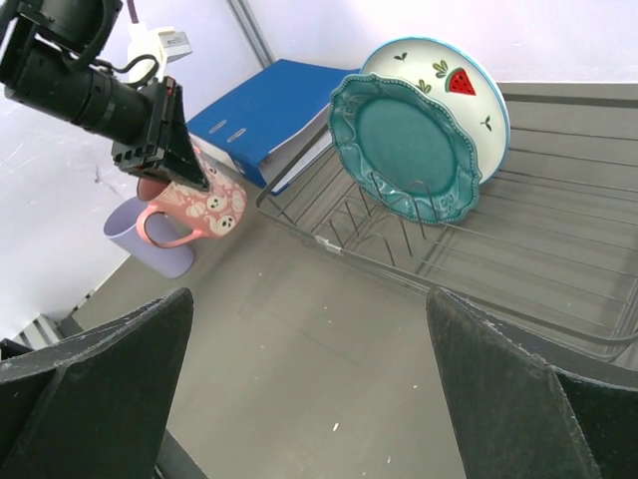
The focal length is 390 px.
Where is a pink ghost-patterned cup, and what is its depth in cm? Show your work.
Location: (211, 214)
Opposite edges: (164, 247), (224, 175)
Apparent size = √((224 − 164)² + (247 − 175)²) = 94 px
True size ≈ 12.0 cm
Depth = focal length × true size ÷ apparent size = 390 × 12.0 ÷ 94 = 49.8 cm
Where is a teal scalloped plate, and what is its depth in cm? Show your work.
Location: (402, 145)
Opposite edges: (331, 96), (476, 200)
Apparent size = √((476 − 331)² + (200 − 96)²) = 178 px
True size ≈ 20.9 cm
Depth = focal length × true size ÷ apparent size = 390 × 20.9 ÷ 178 = 45.8 cm
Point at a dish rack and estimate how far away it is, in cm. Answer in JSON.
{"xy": [543, 254], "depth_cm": 43.0}
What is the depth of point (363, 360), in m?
0.43
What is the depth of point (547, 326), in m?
0.38
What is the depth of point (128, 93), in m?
0.38
